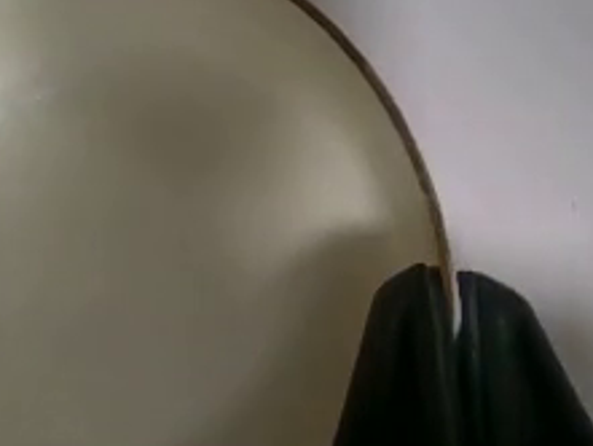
1. For the log: distance between the plate located at [38, 353] and the spot at [210, 304]?
1. 4 centimetres 2. 2 centimetres
1.
2. Quick sanity check: the plate located at [38, 353] more than 45 centimetres out from the camera?
1. Yes 2. No
2.
3. Check whether the distance from the camera to the spot at [307, 186] exceeds 10 centimetres.
1. No 2. Yes
2.
4. the depth at the spot at [41, 444]?
1. 38 centimetres 2. 18 centimetres
2.
